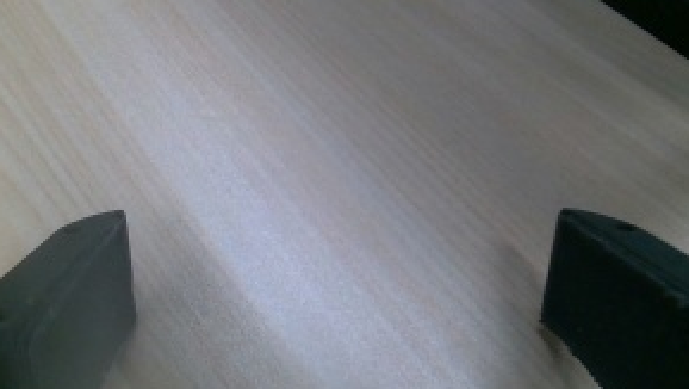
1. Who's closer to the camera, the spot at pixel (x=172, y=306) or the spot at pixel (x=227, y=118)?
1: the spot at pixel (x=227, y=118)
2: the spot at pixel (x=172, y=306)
2: the spot at pixel (x=172, y=306)
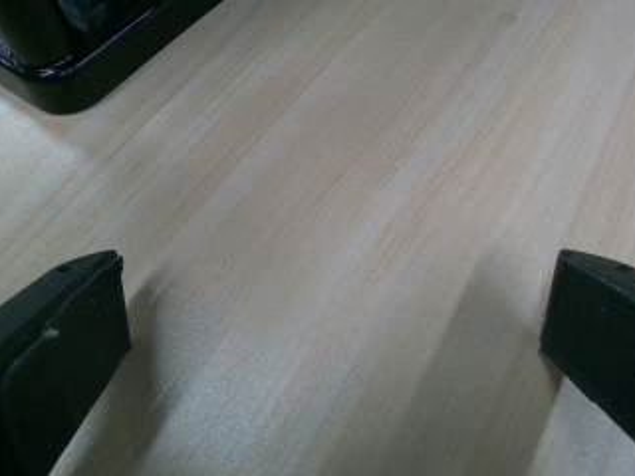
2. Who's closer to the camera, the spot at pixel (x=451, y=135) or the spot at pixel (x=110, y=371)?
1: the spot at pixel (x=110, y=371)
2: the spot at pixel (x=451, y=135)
1: the spot at pixel (x=110, y=371)
